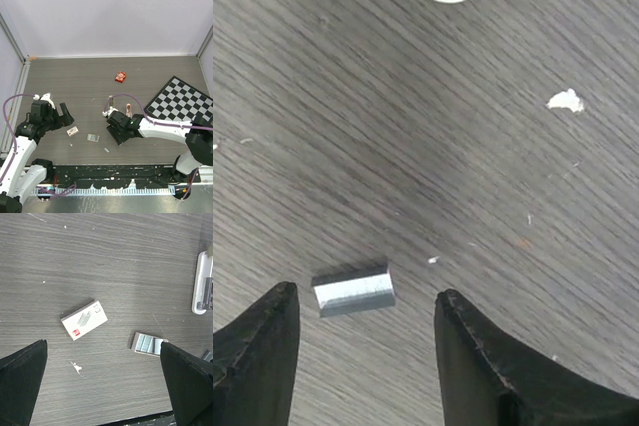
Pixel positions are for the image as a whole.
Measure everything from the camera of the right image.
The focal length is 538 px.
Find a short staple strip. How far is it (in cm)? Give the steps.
Pixel: (354, 289)
Edges: (319, 299), (391, 284)
Span in pixels = sqrt((391 - 319)^2 + (299 - 284)^2) = 74 px
Physical span: about 2.5 cm
Depth = focal length * physical span / span in pixels = 538 * 2.5 / 74 = 18.2 cm
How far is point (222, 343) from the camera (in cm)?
10.0
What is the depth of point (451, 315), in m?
0.118
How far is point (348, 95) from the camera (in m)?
0.153
